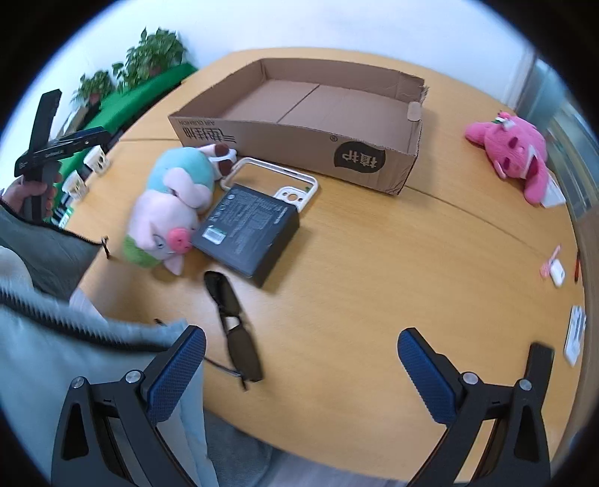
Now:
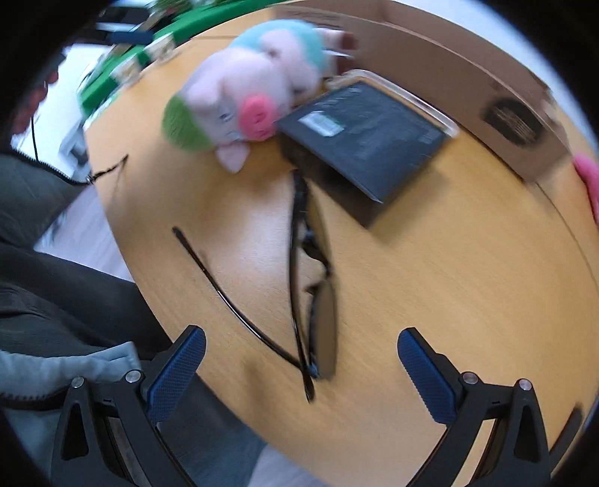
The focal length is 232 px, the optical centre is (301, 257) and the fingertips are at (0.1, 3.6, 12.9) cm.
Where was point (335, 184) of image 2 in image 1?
[232, 269]
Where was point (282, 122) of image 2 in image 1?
[193, 240]
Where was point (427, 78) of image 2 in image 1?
[286, 151]
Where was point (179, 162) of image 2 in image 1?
[145, 274]
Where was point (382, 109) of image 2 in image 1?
[247, 208]
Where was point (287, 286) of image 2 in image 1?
[222, 334]
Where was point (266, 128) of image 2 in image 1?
[187, 245]
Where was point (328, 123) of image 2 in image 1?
[216, 234]
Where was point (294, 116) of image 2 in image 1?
[199, 232]
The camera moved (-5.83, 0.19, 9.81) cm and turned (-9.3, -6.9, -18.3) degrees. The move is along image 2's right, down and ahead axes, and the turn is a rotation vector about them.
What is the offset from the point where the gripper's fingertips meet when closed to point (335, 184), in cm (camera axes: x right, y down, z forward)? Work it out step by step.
In image 1: (232, 269)
Lens distortion: small
Corrected for the turn = (232, 269) rotated by (9.3, 6.9, 18.3) degrees = (266, 214)
Disparity in x = 266 - 335 = -69 px
Pixels from centre = 266 - 301 = -35 px
Depth = (focal length · move right - pixels from centre · move ahead) / disparity = (232 · (-5.83) - (-35) · 9.81) / (-69) = (-1352.56 - (-343.35)) / (-69) = -1009.21 / (-69) = 14.6 cm
Right of the camera ≈ 2.2 cm
Down from the camera ≈ -4.8 cm
From the fingertips = (right, down, depth) - fingertips = (2.2, -4.8, 14.6) - (0.1, 3.6, 12.9) = (2.1, -8.4, 1.7) cm
Is that point where the fingertips would close? no
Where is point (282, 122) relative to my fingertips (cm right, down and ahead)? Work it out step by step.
In image 1: (193, 240)
Lens distortion: too large to triangulate
Estimated depth ≈ 13.7 cm
Right of the camera ≈ -1.3 cm
Down from the camera ≈ -9.1 cm
From the fingertips = (right, down, depth) - fingertips = (-1.3, -9.1, 13.7) - (0.1, 3.6, 12.9) = (-1.4, -12.7, 0.8) cm
Is that point where the fingertips would close? no
